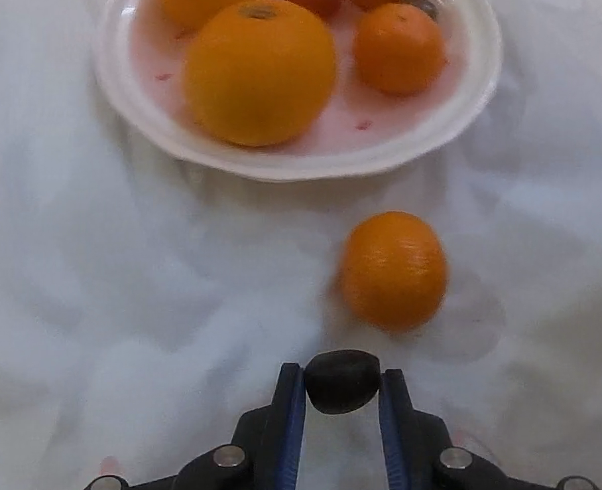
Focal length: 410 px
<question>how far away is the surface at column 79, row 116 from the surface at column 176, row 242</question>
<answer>0.081 m.</answer>
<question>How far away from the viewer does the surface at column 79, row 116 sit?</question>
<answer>0.164 m.</answer>
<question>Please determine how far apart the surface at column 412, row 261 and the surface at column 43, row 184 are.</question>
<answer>0.156 m.</answer>
